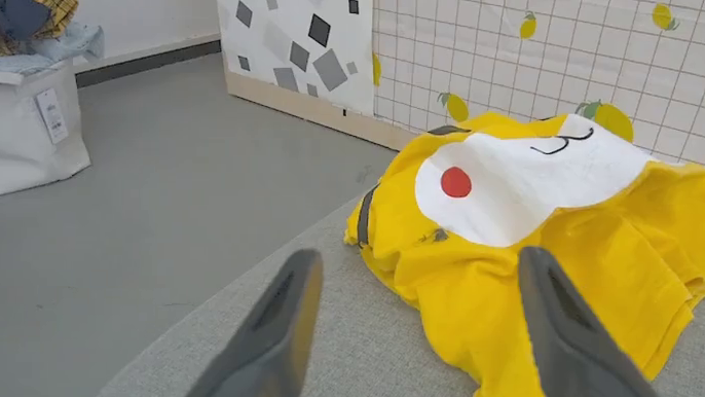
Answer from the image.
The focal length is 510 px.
Along the camera's viewing axis, the spot at pixel (226, 55) is 61.0 in out.
The z-distance from the camera to the spot at pixel (101, 268) is 37.6 in.
From where the picture was taken, the spot at pixel (213, 1) is about 75.7 in away.
Of the spot at pixel (468, 193) and the spot at pixel (678, 108), the one in front from the camera's view is the spot at pixel (468, 193).
The spot at pixel (678, 108) lies at a distance from the spot at pixel (468, 193) of about 29.7 in.
The direct distance between the spot at pixel (580, 23) and the spot at pixel (226, 55) works out to 40.2 in.
The distance from the spot at pixel (101, 268) to the spot at pixel (213, 1) is 50.7 in.
The distance between the camera and the spot at pixel (49, 282) comes out to 36.3 in.
